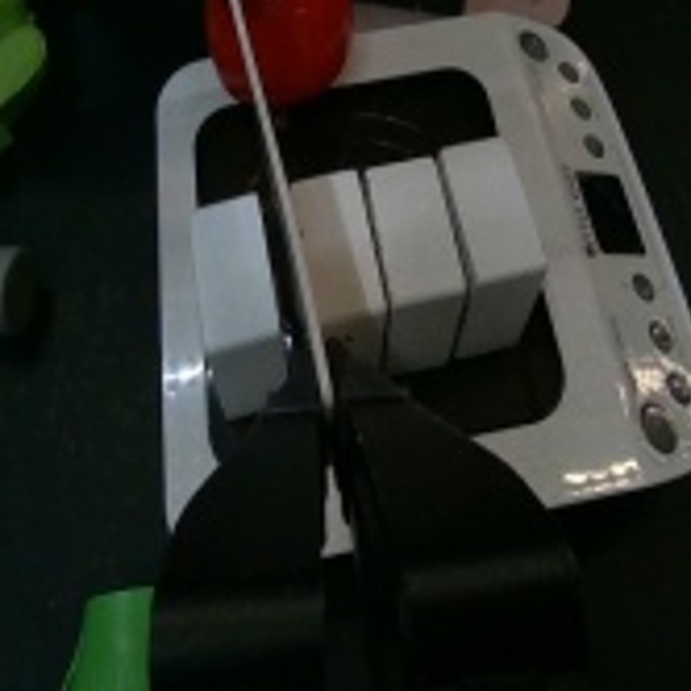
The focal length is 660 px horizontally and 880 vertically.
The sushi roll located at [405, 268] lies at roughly 0.193m from the camera.
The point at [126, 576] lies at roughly 0.213m from the camera.
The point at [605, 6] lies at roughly 0.306m from the camera.
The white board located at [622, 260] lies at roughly 0.229m from the camera.
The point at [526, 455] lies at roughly 0.203m from the camera.
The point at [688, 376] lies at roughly 0.216m from the camera.
